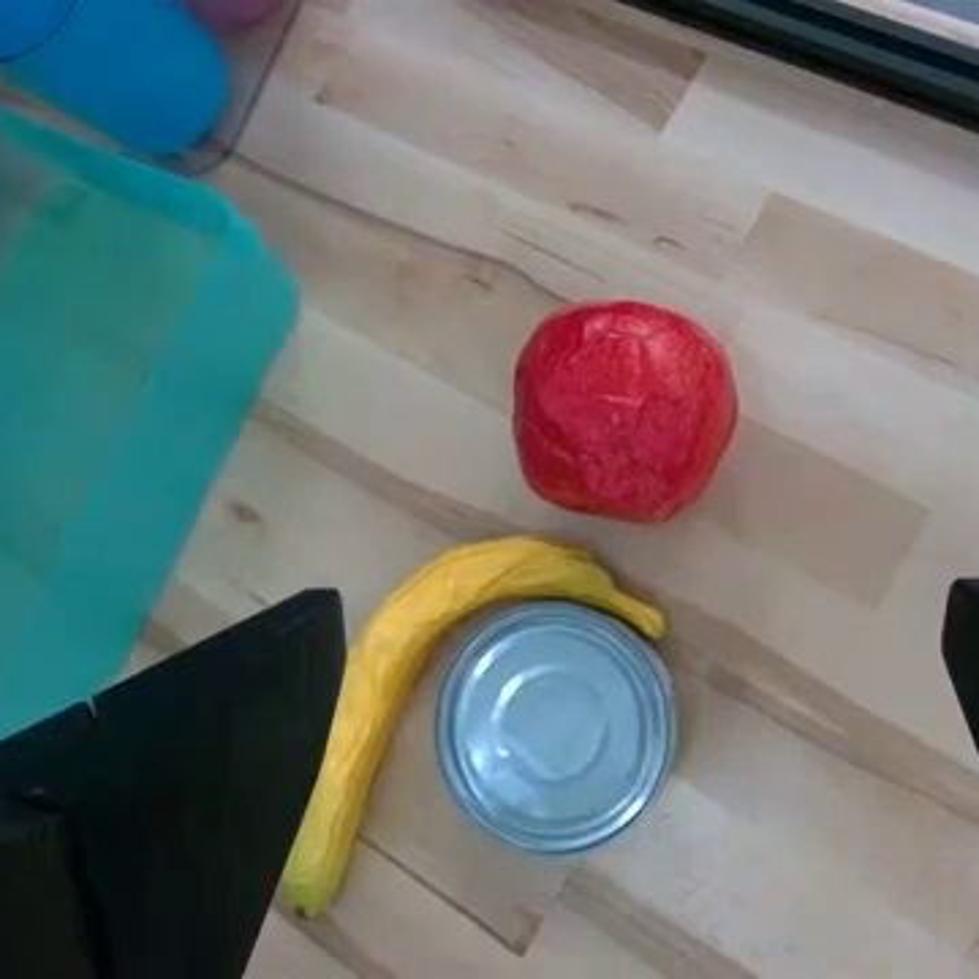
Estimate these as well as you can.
**If this photo were flipped left to right, would the can at column 556, row 730 appear to the right or left of the banana at column 398, row 681?**
left

**To drag the banana at column 398, row 681 away from the can at column 556, row 730, should I pull it leftward in the picture?**
yes

**If y coordinates were measured upward from the bottom edge of the photo, which of the red round fruit at column 626, row 409 or the can at column 556, row 730 would have the larger y?**
the red round fruit

